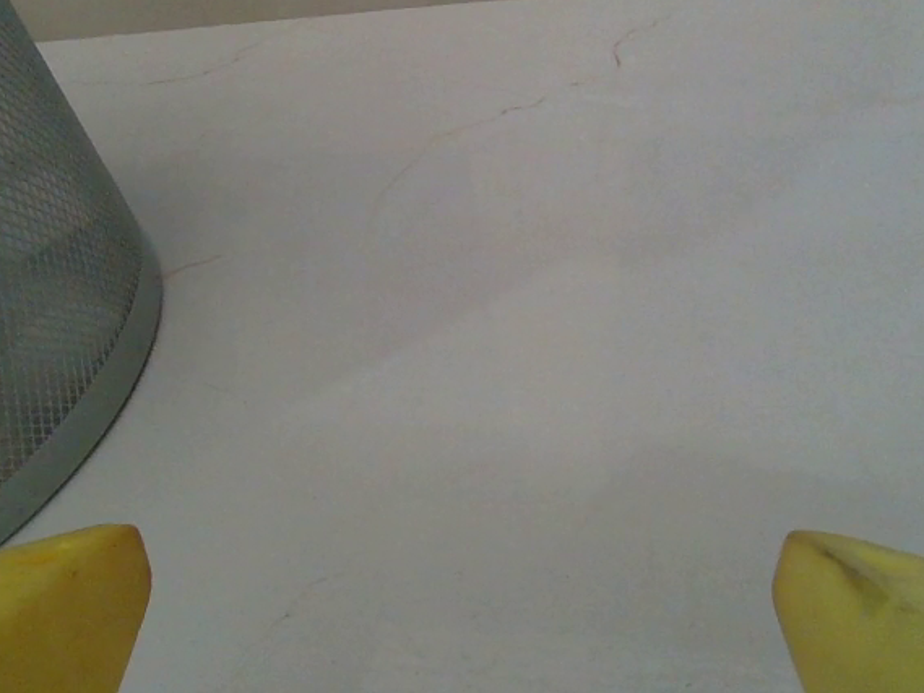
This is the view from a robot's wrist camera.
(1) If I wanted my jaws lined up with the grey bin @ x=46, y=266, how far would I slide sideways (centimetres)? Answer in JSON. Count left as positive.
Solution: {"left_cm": 12.9}
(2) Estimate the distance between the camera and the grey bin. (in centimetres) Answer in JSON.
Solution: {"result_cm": 19.7}
